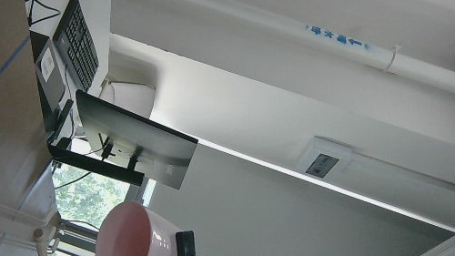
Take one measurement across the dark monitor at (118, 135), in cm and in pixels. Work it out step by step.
True size: about 31.3 cm
Endpoints: (81, 120), (188, 165)
Size in pixels = sqrt((188 - 81)^2 + (165 - 120)^2) = 116 px
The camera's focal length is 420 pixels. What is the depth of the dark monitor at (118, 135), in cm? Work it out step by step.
Distance from the camera = focal length * true size / size in pixels = 420 * 31.3 / 116 = 113.3 cm
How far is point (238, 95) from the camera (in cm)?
248.4
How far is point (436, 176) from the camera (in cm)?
253.9
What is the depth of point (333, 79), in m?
2.398
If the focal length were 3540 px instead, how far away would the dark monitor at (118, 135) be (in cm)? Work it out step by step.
Distance from the camera = focal length * true size / size in pixels = 3540 * 31.3 / 116 = 955.2 cm
